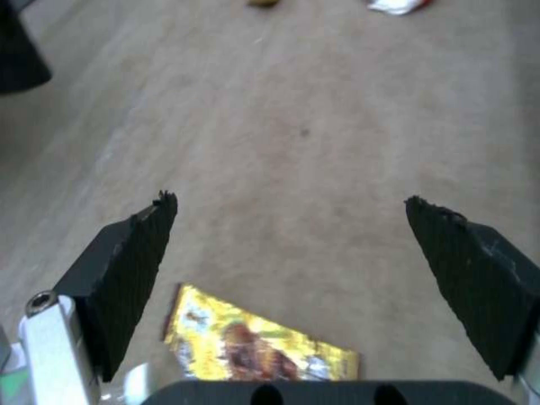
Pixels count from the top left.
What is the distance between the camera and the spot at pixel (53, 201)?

The spot at pixel (53, 201) is at a depth of 42.0 centimetres.

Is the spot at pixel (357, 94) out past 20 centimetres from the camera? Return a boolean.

True

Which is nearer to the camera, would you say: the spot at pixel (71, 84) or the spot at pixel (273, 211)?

For the spot at pixel (71, 84) versus the spot at pixel (273, 211), closer to the camera is the spot at pixel (273, 211).

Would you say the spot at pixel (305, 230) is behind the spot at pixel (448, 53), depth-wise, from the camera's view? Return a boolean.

False

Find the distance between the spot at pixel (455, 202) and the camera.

The estimated depth of the spot at pixel (455, 202) from the camera is 34.6 centimetres.

